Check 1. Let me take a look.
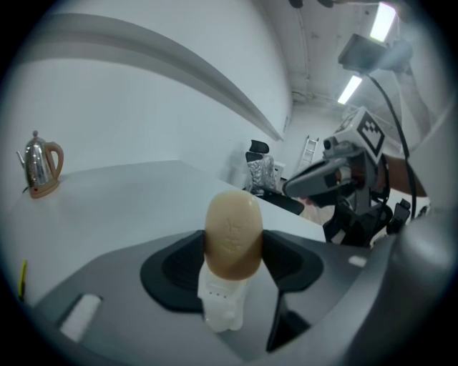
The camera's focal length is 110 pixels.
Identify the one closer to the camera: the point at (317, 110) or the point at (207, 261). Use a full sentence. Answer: Looking at the point at (317, 110) and the point at (207, 261), what sits nearer the lens is the point at (207, 261).
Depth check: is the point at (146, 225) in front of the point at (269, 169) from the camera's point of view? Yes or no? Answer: Yes
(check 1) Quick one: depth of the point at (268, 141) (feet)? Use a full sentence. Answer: The distance between the camera and the point at (268, 141) comes out to 8 ft.
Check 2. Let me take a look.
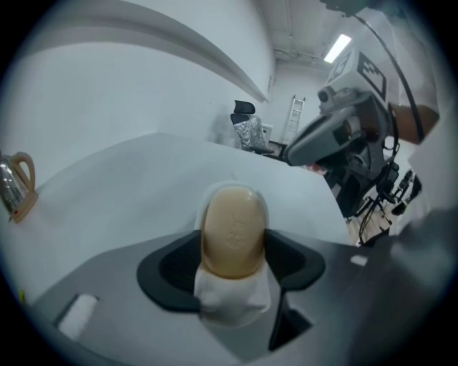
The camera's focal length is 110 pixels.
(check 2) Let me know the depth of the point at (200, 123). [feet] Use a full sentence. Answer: From the lens, the point at (200, 123) is about 3 ft away.
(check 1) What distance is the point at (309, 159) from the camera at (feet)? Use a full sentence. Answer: The camera is separated from the point at (309, 159) by 11 ft.
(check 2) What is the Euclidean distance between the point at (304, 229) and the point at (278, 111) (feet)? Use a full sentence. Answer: The real-world distance between the point at (304, 229) and the point at (278, 111) is approximately 14 ft.
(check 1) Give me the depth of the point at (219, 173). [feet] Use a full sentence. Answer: The camera depth at the point at (219, 173) is 5 ft.
